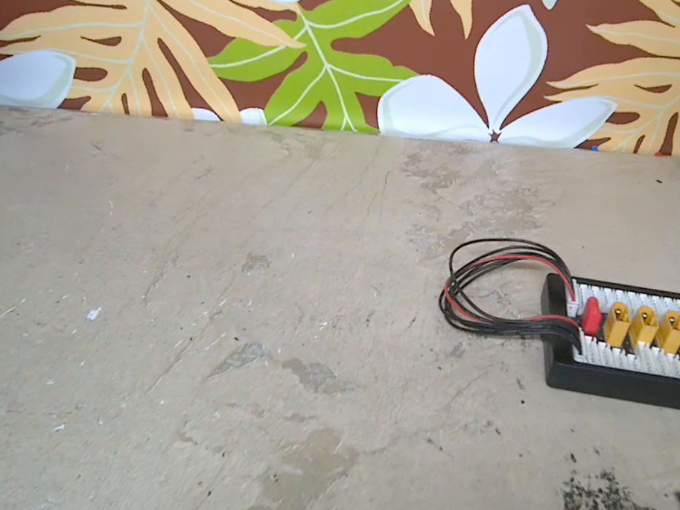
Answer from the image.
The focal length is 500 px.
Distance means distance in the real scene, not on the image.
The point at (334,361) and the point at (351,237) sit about 10.1 centimetres from each other.
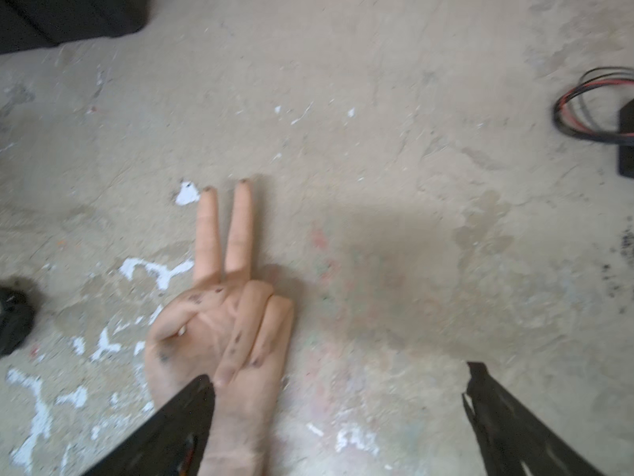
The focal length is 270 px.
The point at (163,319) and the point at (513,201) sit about 27.6 centimetres from each other.
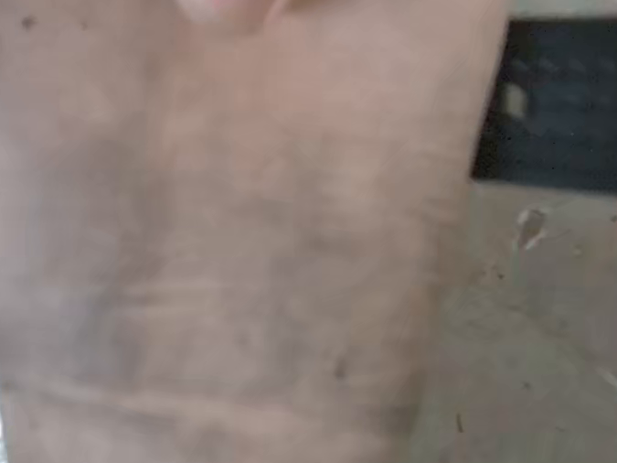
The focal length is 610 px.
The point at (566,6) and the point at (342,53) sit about 11.5 centimetres from each other.
